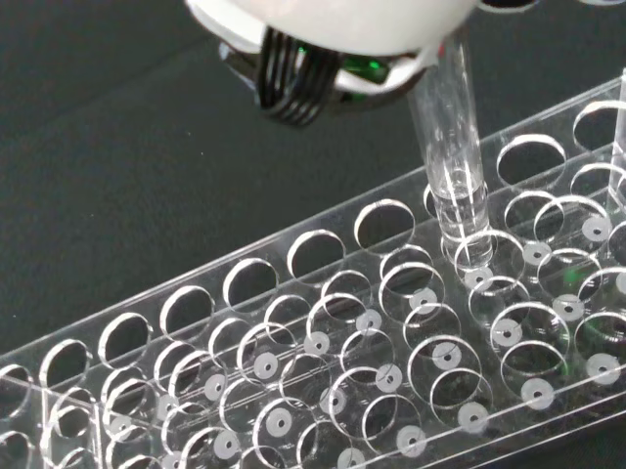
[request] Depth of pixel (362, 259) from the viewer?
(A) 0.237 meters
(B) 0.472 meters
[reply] A
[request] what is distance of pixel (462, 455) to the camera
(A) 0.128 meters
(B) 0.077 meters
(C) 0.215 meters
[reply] C
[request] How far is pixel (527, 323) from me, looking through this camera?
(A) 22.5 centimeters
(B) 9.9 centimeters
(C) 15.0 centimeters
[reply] A
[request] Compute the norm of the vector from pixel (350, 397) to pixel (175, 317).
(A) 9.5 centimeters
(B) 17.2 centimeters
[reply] A
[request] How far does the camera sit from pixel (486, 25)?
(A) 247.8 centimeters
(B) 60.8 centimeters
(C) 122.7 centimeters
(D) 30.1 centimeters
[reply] D
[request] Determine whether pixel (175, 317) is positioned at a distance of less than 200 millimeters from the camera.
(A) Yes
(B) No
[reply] B
